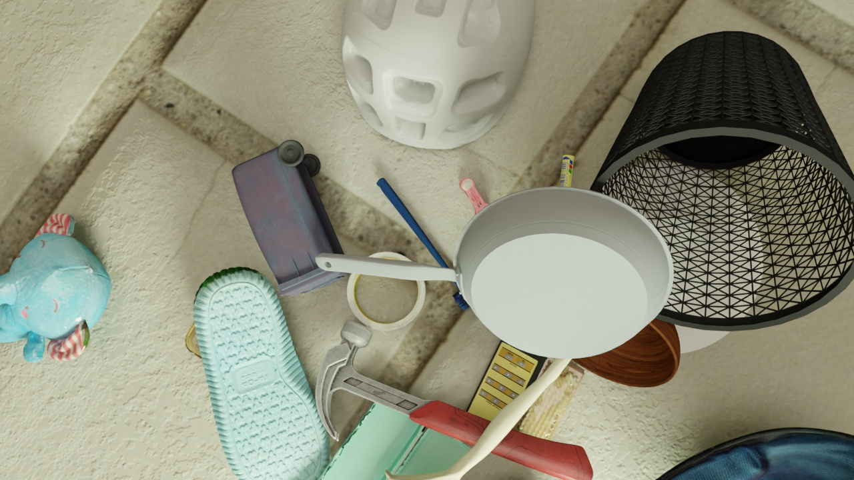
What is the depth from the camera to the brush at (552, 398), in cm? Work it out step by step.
Edges: (581, 367), (531, 435)
Real size across the view: about 9.7 cm
Apparent size = sqrt((581 - 531)^2 + (435 - 367)^2) = 84 px
Focal length: about 610 px
Depth = focal length * real size / apparent size = 610 * 9.7 / 84 = 70.4 cm
